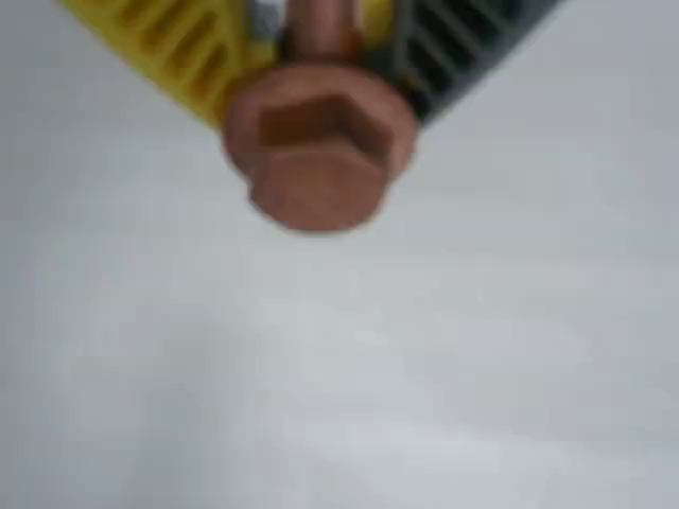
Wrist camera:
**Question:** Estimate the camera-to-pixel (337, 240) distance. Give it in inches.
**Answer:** 9.3

